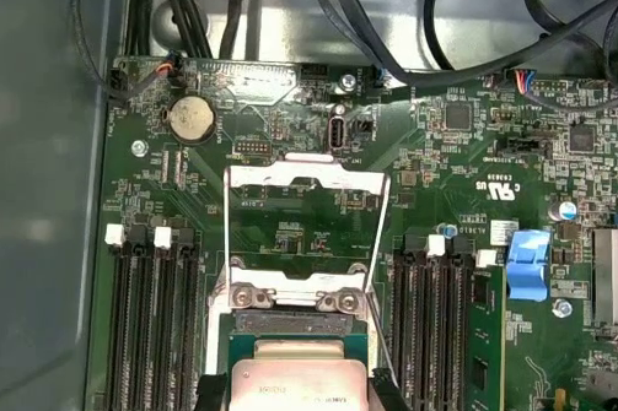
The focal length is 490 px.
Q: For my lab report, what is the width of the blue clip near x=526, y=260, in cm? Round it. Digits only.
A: 2
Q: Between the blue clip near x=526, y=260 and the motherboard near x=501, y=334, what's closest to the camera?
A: motherboard
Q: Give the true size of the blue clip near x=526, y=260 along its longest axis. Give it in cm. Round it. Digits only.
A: 3
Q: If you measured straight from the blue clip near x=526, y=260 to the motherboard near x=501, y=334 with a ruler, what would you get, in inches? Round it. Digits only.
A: 2
